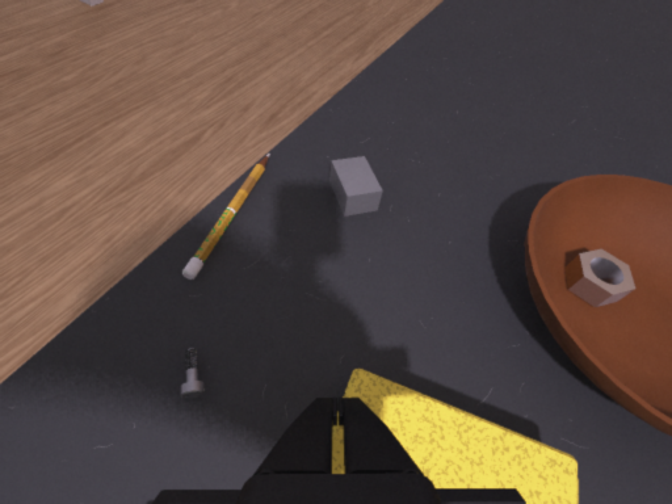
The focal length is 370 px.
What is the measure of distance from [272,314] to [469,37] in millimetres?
460

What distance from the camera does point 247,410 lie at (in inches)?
7.50

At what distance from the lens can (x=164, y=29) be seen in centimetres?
186.7

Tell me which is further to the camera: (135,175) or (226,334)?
(135,175)

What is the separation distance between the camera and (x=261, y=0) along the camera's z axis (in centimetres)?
217.8

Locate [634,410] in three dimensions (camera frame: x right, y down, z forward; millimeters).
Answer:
(137, 73, 169)

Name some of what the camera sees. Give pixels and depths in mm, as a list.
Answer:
- sponge [462, 445]: 163 mm
- bolt [192, 377]: 189 mm
- pencil [223, 222]: 252 mm
- nut [603, 269]: 250 mm
- bowl [626, 322]: 238 mm
- block [355, 185]: 266 mm

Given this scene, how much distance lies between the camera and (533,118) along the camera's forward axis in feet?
1.242

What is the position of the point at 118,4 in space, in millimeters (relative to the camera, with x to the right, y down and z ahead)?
(-1170, -1333, 1983)

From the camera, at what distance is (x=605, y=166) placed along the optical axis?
342 millimetres

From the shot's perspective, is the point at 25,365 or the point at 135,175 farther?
the point at 135,175

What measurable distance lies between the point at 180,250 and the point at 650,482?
0.295 m

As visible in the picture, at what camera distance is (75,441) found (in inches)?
6.91

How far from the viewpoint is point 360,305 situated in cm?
23.3

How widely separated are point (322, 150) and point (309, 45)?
187.2 centimetres

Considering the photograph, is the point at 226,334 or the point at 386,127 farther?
the point at 386,127

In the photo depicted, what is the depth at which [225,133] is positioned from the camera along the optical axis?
1428 mm

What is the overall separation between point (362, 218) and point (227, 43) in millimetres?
1945
